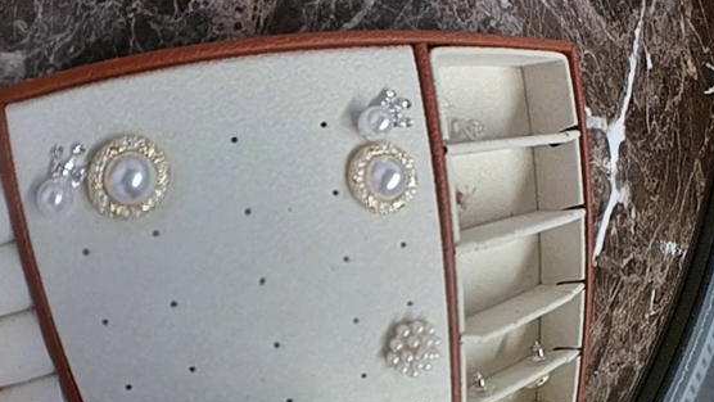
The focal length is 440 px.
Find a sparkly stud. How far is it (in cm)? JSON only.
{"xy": [383, 180], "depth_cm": 9.1}
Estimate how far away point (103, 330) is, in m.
0.080
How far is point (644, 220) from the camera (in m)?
0.168
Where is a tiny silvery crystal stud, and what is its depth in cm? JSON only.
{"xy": [66, 174], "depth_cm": 7.2}
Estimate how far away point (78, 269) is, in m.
0.076
